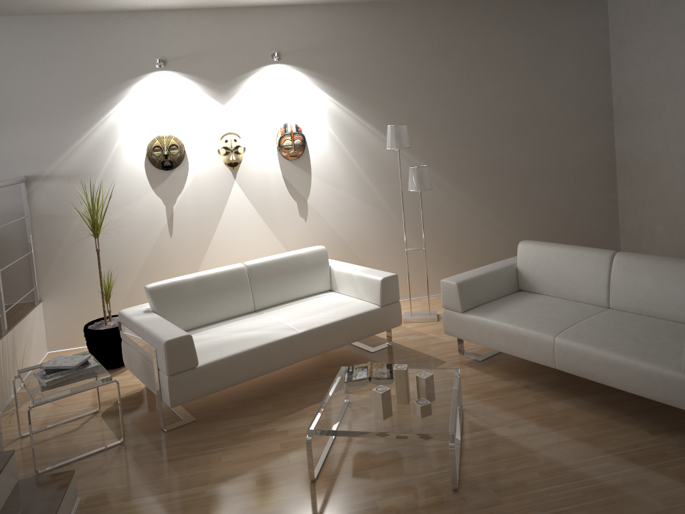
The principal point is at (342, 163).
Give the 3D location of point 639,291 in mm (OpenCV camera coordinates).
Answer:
(1810, 782, 3574)

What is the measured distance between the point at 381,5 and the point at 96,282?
137 inches

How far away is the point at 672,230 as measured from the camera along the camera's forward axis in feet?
17.3

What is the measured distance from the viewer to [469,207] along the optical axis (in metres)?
5.65

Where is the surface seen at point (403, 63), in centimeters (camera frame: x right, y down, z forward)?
(56, -92, 545)

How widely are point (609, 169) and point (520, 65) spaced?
4.69ft

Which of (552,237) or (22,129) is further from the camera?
(552,237)

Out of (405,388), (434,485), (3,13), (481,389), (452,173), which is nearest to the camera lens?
(434,485)

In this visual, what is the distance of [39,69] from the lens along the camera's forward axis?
15.8ft

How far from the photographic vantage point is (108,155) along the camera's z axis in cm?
495

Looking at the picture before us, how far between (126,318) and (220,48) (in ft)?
7.91

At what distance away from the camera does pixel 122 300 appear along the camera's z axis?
16.5ft

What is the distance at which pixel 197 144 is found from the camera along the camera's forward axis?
5.10 meters

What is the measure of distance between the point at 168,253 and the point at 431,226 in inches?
94.8

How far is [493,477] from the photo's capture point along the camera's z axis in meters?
2.73

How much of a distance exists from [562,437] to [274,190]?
3069 mm

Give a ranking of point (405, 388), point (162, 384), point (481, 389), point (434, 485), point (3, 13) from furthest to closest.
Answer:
point (3, 13) > point (481, 389) > point (162, 384) > point (405, 388) > point (434, 485)

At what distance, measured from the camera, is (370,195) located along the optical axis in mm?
5438

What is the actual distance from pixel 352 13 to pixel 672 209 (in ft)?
11.1

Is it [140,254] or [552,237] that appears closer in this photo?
[140,254]

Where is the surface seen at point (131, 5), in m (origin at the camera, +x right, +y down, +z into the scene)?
(-1.71, -1.27, 4.74)

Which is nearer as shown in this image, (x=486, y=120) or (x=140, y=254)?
(x=140, y=254)

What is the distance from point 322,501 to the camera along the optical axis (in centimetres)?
266
